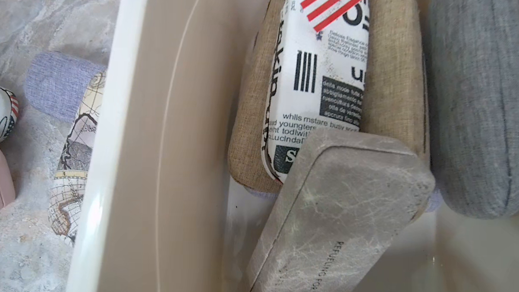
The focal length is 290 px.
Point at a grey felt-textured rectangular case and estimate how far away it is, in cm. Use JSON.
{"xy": [335, 226], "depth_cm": 15.7}
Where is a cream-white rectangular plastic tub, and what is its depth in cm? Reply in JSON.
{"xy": [117, 100], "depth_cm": 11.8}
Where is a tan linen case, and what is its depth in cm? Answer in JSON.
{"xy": [394, 69], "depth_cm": 19.5}
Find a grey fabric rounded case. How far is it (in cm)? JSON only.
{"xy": [479, 84], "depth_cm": 16.6}
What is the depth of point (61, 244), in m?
0.29
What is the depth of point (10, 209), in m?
0.31
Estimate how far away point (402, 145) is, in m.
0.16
